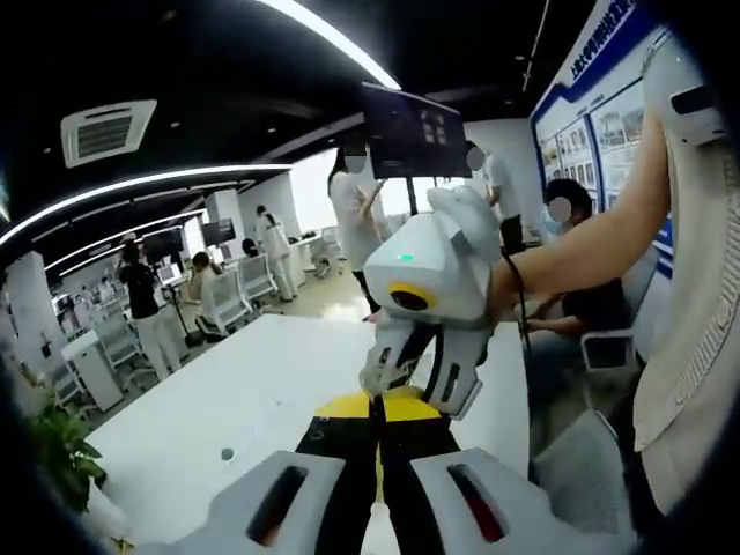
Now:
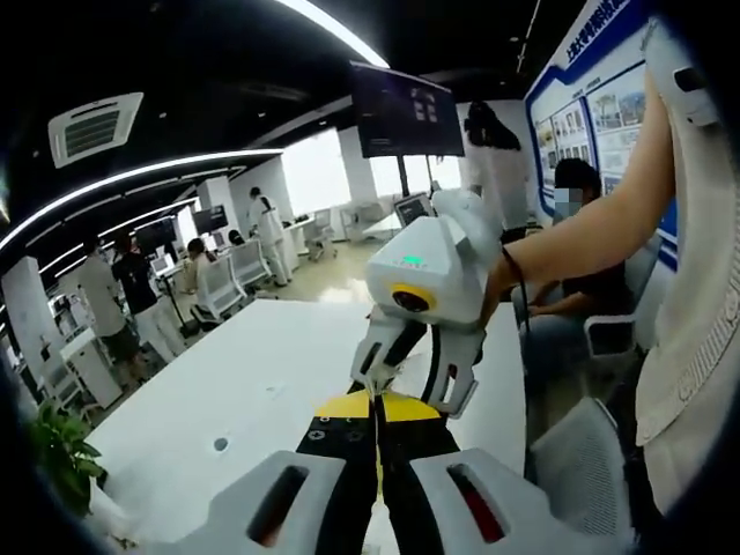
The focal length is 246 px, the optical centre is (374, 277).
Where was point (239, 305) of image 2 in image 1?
[245, 319]
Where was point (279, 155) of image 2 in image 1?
[287, 171]
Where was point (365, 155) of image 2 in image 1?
[376, 176]
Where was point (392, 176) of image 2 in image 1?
[400, 195]
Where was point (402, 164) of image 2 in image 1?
[411, 185]
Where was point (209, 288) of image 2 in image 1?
[215, 300]
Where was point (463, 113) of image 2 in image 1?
[470, 133]
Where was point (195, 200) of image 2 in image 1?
[203, 212]
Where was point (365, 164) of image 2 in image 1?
[374, 184]
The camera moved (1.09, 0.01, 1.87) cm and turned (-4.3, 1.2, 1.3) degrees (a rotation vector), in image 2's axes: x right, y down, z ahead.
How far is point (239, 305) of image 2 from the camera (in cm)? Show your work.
Match in image 1: (245, 319)
Lens distortion: too large to triangulate
Depth by eye ≈ 241.8 cm
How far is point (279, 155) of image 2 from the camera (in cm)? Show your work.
Match in image 1: (287, 171)
Lens distortion: too large to triangulate
Depth by eye ≈ 523.3 cm
